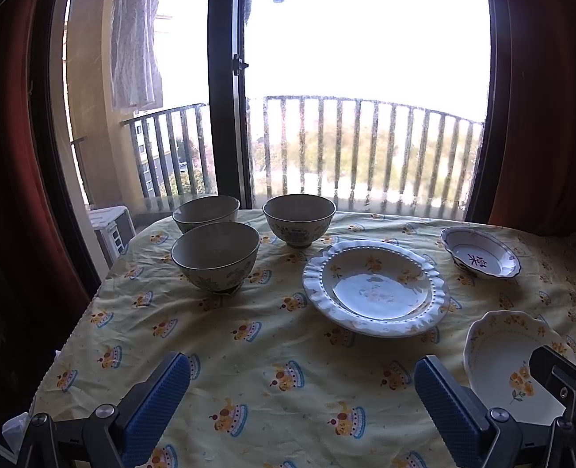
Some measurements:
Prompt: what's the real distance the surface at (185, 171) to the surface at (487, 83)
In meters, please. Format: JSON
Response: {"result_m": 2.304}

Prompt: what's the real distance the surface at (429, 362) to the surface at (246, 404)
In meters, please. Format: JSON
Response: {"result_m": 0.211}

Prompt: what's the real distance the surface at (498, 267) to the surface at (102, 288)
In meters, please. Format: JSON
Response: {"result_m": 0.731}

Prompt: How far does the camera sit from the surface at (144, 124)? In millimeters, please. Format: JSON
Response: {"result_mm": 2102}

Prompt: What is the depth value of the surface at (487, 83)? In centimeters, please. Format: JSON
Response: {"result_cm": 57.3}

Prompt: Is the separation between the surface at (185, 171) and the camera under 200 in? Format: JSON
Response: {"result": true}

